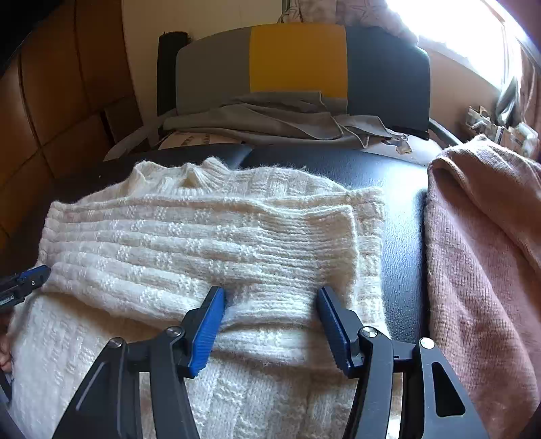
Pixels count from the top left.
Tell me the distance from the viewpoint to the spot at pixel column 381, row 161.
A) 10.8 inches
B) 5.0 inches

A

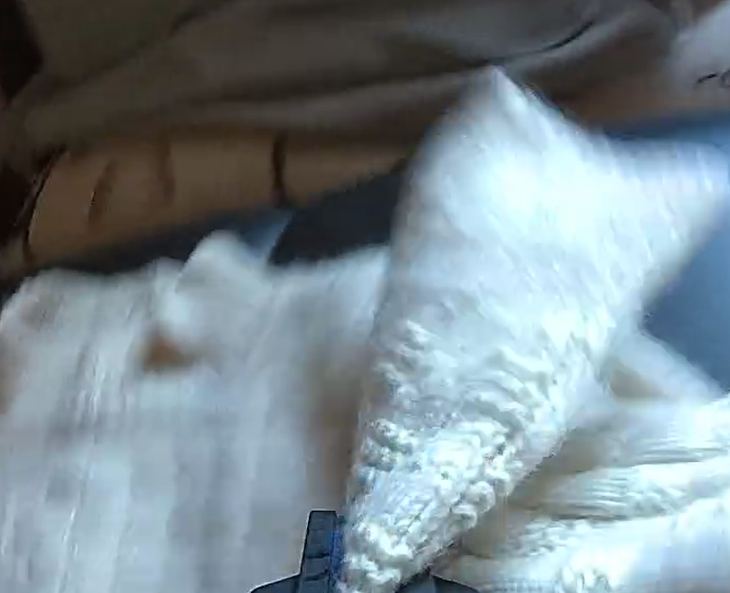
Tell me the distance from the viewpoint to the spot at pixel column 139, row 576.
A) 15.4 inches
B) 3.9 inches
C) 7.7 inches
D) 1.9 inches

C

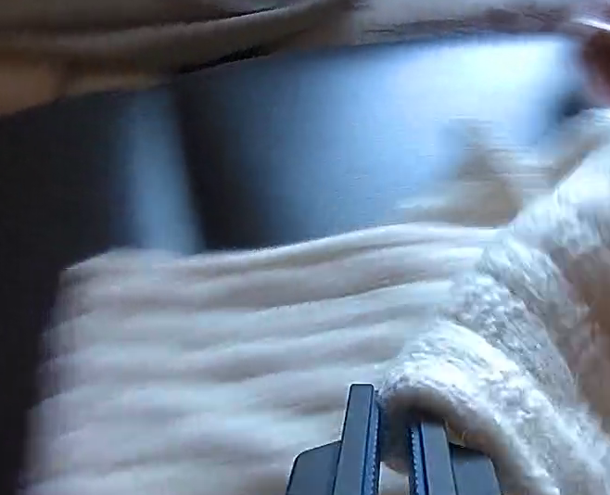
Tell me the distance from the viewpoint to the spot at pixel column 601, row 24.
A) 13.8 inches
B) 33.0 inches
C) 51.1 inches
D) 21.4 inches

A

